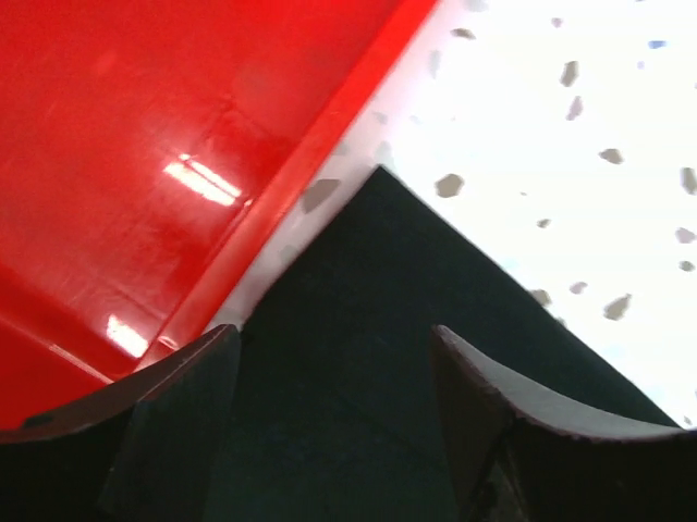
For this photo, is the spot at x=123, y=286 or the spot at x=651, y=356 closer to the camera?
The spot at x=123, y=286

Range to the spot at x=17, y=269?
219 mm

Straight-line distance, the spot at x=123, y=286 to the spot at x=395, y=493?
195 mm

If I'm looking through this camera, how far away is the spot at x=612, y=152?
276 mm

